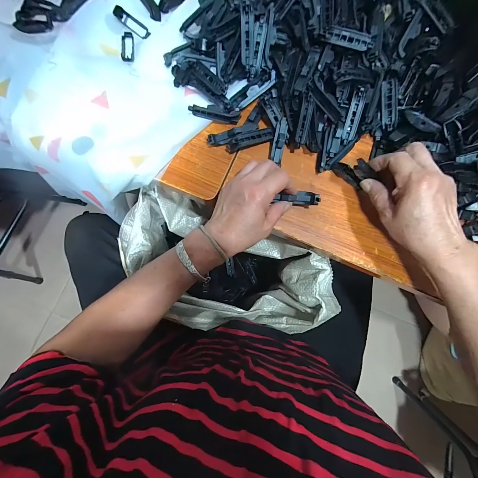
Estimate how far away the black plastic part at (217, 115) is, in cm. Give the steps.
Edge pixels: (188, 107), (240, 118)
Actual size ≈ 7.9 cm
Size in pixels = √((240 − 188)² + (118 − 107)²) = 53 px
Focal length ≈ 240 px
Depth = focal length × actual size ÷ size in pixels = 240 × 7.9 ÷ 53 = 35.8 cm
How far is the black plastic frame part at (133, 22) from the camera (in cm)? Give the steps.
Edge pixels: (113, 9), (148, 37)
Actual size ≈ 7.0 cm
Size in pixels = √((148 − 113)² + (37 − 9)²) = 45 px
Depth = focal length × actual size ÷ size in pixels = 240 × 7.0 ÷ 45 = 37.3 cm
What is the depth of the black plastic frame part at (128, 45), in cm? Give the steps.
Edge pixels: (127, 31), (127, 62)
Actual size ≈ 4.8 cm
Size in pixels = 62 − 31 = 31 px
Depth = focal length × actual size ÷ size in pixels = 240 × 4.8 ÷ 31 = 37.2 cm
